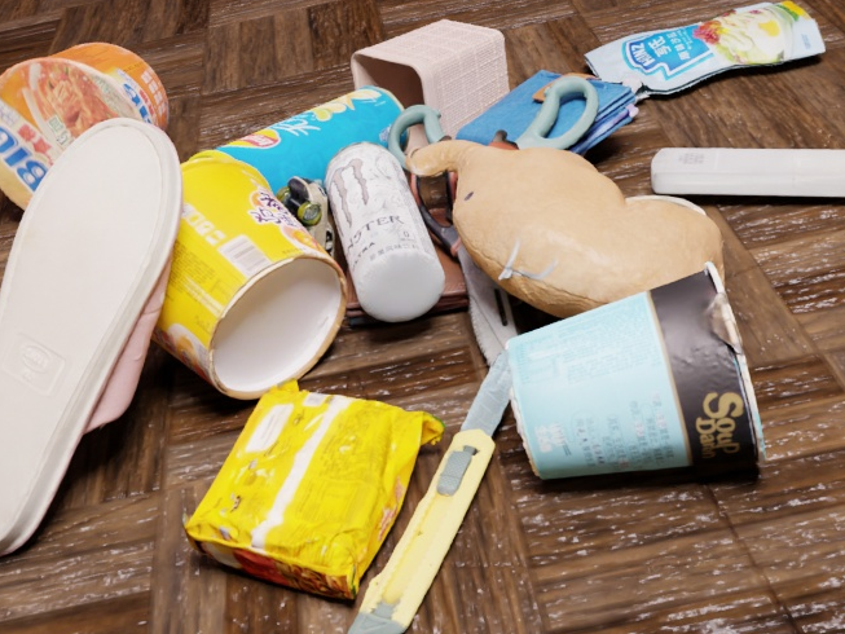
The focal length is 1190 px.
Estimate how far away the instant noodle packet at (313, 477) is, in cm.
66.1
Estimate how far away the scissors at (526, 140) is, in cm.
91.3
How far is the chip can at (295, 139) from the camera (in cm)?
93.0
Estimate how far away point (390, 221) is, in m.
0.785
